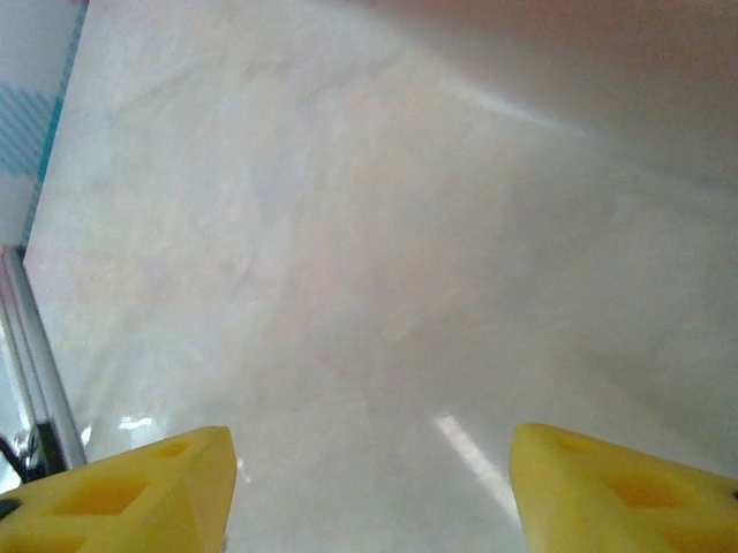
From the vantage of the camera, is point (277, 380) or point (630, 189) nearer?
point (630, 189)

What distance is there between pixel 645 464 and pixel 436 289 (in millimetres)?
77

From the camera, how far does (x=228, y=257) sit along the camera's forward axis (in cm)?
21.2

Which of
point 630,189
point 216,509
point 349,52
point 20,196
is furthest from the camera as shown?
point 20,196

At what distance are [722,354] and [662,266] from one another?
0.022m

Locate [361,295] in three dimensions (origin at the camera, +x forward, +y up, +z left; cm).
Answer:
(15.9, -0.6, 0.1)

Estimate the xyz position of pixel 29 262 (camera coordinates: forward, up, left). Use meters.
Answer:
(0.424, 0.015, 0.316)

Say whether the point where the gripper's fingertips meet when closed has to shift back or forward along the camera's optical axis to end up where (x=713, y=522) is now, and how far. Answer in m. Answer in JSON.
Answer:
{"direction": "back", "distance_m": 0.035}

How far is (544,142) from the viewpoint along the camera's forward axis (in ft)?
0.390

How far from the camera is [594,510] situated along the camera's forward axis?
61mm

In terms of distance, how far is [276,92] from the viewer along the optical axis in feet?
0.629

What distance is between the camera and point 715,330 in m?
0.096

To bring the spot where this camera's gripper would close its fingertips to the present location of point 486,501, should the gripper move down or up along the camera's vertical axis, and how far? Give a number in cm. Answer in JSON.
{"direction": "down", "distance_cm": 2.9}

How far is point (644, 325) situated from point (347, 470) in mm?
108

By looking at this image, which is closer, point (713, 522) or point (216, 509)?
point (713, 522)

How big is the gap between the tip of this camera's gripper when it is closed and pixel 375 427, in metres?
0.064

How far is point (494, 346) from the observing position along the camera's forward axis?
12.8 centimetres

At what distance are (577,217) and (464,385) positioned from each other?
56 mm

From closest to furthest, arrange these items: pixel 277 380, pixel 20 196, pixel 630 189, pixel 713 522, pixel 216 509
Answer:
pixel 713 522 → pixel 216 509 → pixel 630 189 → pixel 277 380 → pixel 20 196

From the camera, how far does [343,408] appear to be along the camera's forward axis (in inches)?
6.47

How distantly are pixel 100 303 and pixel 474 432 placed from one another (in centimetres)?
28.2

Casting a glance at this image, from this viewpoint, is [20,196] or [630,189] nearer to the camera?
[630,189]

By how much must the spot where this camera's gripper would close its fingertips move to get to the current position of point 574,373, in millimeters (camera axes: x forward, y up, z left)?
(21, 11, -52)

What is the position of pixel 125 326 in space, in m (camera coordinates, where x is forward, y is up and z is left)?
(0.285, -0.031, 0.151)

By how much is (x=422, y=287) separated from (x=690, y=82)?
83 millimetres

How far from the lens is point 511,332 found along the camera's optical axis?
124mm

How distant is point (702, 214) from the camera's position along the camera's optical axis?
0.319 feet
